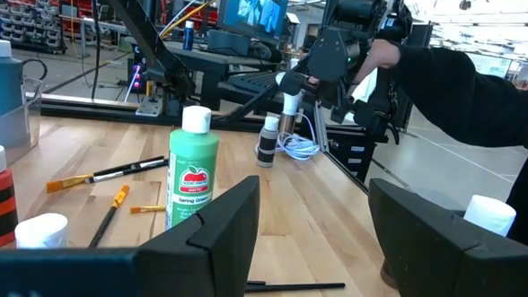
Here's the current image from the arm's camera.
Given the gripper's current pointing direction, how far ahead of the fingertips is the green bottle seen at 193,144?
Approx. 17.7 centimeters
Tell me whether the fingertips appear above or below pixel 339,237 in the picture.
Above
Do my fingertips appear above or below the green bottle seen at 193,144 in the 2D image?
Below
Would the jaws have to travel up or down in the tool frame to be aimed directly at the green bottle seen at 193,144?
Down
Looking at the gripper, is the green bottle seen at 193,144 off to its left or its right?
Left
